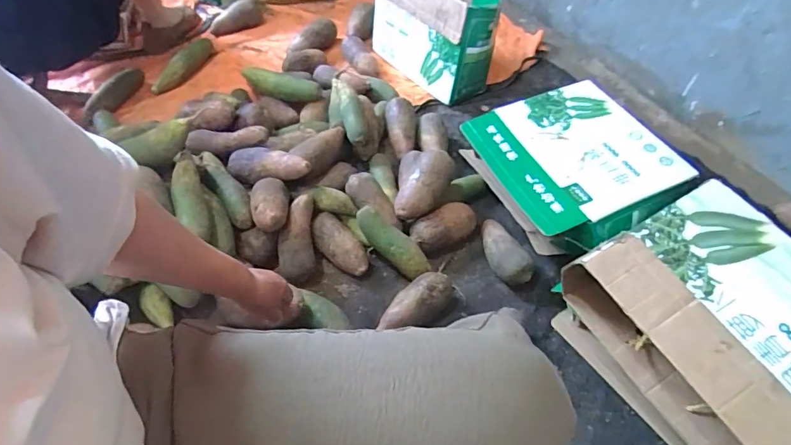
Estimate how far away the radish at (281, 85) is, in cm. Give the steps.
Endpoints: (241, 74), (321, 97)
Real size ≈ 20.8 cm
Size in pixels = √((321 − 241)² + (97 − 74)²) = 83 px
Focal length ≈ 440 px
Distance = focal length × real size / size in pixels = 440 × 20.8 / 83 = 110.3 cm
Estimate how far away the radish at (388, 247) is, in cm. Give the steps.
Endpoints: (358, 210), (425, 272)
Real size ≈ 17.8 cm
Size in pixels = √((425 − 358)² + (272 − 210)²) = 91 px
Distance = focal length × real size / size in pixels = 440 × 17.8 / 91 = 86.1 cm
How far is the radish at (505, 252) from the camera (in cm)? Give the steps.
Endpoints: (481, 228), (531, 279)
Real size ≈ 14.3 cm
Size in pixels = √((531 − 481)² + (279 − 228)²) = 71 px
Distance = focal length × real size / size in pixels = 440 × 14.3 / 71 = 88.6 cm
